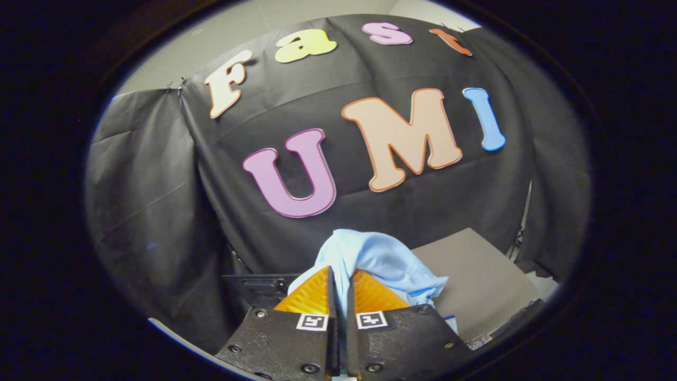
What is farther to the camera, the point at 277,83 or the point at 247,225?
the point at 247,225

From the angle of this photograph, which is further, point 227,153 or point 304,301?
point 227,153

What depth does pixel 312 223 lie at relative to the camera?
0.603 metres

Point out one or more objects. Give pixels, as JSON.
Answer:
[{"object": "light-blue cloth", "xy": [381, 259]}]

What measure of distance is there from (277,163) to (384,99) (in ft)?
1.360

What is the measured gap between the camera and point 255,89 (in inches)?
17.00

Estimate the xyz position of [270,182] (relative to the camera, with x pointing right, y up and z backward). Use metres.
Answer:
(-0.249, 0.057, -0.554)

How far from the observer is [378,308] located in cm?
7.6

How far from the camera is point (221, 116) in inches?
18.28

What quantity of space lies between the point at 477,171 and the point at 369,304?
630 millimetres

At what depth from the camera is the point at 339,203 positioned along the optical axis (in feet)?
1.868

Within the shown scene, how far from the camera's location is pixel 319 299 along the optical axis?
87mm

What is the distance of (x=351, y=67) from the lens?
1.332 ft

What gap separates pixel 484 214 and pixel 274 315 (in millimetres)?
761

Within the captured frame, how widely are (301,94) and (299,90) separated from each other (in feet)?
0.068

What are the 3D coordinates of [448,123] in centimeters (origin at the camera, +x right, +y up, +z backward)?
(33.5, 27.3, -43.2)

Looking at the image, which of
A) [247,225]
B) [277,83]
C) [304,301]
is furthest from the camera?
[247,225]

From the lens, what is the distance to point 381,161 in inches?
19.62
